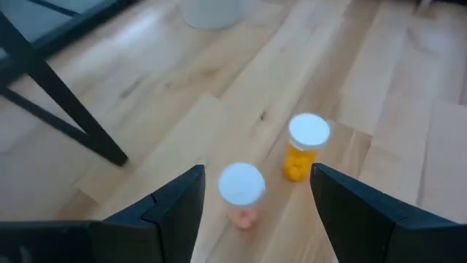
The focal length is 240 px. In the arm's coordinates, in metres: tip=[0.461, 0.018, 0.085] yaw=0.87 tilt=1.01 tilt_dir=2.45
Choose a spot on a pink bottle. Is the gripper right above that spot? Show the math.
Pink bottle: at (242, 193)
Where the gripper would land: (255, 197)
Gap right in the picture ≈ -0.007 m
Gap up in the picture ≈ 0.002 m
Picture right, in the arm's axes = (cos(yaw), sin(yaw)) = (cos(0.87), sin(0.87)) = (0.645, 0.764)
Picture up, in the arm's axes = (-sin(yaw), cos(yaw)) = (-0.764, 0.645)
Move = gap right × picture right + gap up × picture up = -0.007 × (0.645, 0.764) + 0.002 × (-0.764, 0.645) = (-0.006, -0.004) m
Target = tip + move = (0.461, 0.018) + (-0.006, -0.004) = (0.455, 0.014) m
Distance to move = √((-0.006)² + (-0.004)²) = 0.007 m
Lined up (within 0.02 m)? 0.007 < 0.02, so yes
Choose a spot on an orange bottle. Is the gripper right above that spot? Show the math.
Orange bottle: at (305, 145)
Where the gripper would land: (255, 197)
Gap right in the picture ≈ 0.033 m
Gap up in the picture ≈ 0.035 m
Picture right, in the arm's axes = (cos(yaw), sin(yaw)) = (cos(0.87), sin(0.87)) = (0.645, 0.764)
Picture up, in the arm's axes = (-sin(yaw), cos(yaw)) = (-0.764, 0.645)
Move = gap right × picture right + gap up × picture up = 0.033 × (0.645, 0.764) + 0.035 × (-0.764, 0.645) = (-0.005, 0.048) m
Target = tip + move = (0.461, 0.018) + (-0.005, 0.048) = (0.456, 0.066) m
Distance to move = √((-0.005)² + 0.048²) = 0.048 m
Lined up (within 0.02 m)? 0.048 ≥ 0.02, so no
